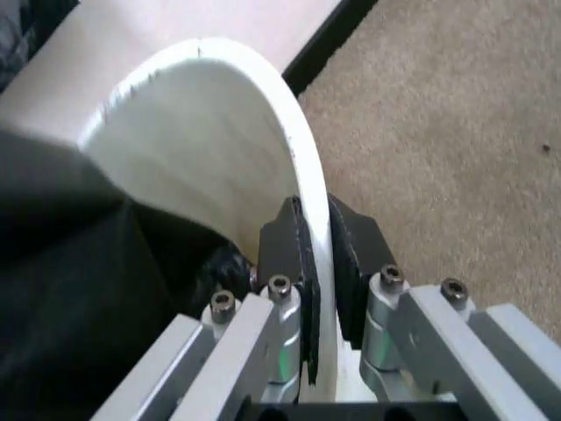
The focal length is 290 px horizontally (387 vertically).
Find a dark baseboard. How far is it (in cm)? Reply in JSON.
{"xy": [307, 59], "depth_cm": 47.2}
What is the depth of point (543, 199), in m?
0.307
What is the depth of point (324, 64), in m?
0.495
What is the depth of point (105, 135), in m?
0.191
